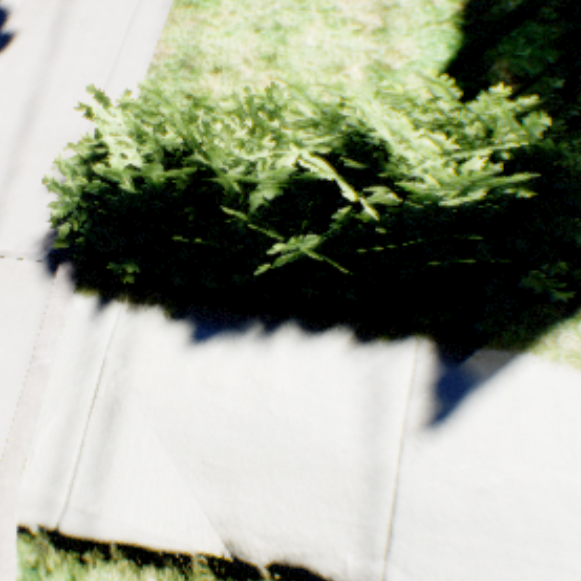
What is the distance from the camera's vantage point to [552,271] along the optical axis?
334 centimetres

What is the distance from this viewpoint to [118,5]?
535cm

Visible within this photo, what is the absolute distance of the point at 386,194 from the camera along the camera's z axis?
3438 mm

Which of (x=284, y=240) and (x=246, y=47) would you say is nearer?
(x=284, y=240)

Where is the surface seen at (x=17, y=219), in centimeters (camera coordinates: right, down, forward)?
(-198, -52, 458)

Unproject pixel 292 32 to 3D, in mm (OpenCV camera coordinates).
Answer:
(-10, -1878, 4799)

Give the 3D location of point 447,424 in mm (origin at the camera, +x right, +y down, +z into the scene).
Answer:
(702, 615, 3381)

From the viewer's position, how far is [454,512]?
10.6 ft

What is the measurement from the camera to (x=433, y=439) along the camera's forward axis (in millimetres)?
3364

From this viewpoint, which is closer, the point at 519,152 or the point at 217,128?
the point at 519,152

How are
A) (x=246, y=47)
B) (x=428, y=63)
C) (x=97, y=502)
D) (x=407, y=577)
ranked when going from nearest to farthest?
1. (x=407, y=577)
2. (x=97, y=502)
3. (x=428, y=63)
4. (x=246, y=47)

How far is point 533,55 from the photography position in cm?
430

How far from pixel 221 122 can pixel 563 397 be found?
2.25 m

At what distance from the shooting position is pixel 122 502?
3.49 metres

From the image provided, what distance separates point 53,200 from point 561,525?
3.56 m

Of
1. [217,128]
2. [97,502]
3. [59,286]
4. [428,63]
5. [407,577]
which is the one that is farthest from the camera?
[428,63]

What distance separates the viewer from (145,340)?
387cm

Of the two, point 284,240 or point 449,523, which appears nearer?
point 449,523

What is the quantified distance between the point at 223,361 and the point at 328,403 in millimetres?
616

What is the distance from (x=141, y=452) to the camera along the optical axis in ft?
11.8

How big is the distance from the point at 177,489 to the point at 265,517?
0.48 meters

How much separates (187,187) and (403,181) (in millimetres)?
1215

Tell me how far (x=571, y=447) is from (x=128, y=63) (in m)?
3.90
